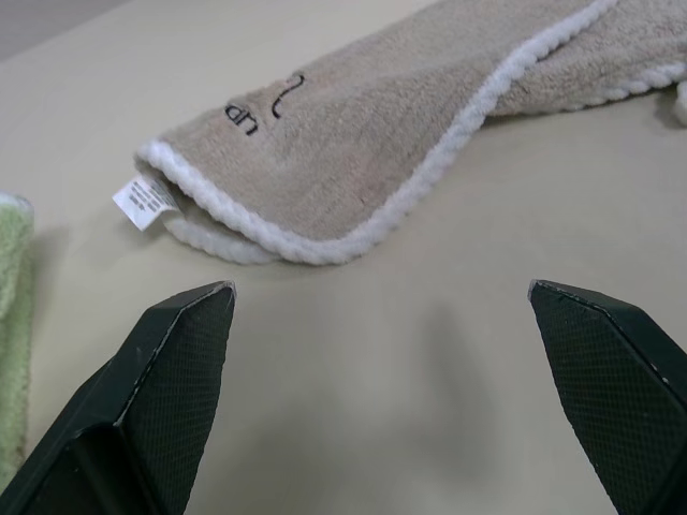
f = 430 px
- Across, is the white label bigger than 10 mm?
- Yep
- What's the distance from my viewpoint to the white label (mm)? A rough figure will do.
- 186 mm
